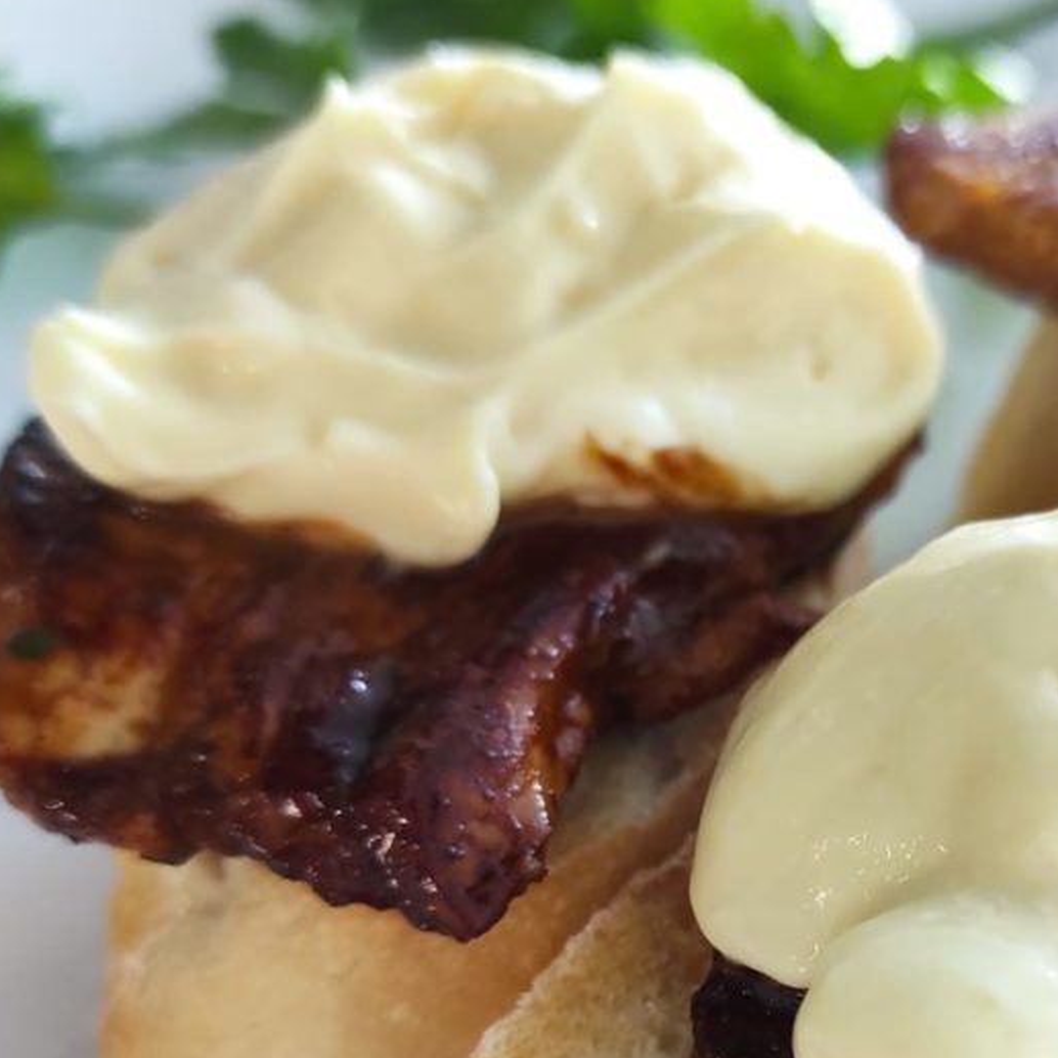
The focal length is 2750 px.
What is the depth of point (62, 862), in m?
0.150
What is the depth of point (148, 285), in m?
0.131
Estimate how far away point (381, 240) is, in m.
0.130
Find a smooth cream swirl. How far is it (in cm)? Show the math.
Location: (504, 310)
Opposite edges: (31, 353), (915, 279)
Apparent span = sqrt((915 - 31)^2 + (353 - 279)^2) = 887 px
Physical span: about 4.2 cm
Depth = focal length * physical span / apparent span = 2750 * 4.2 / 887 = 13.0 cm
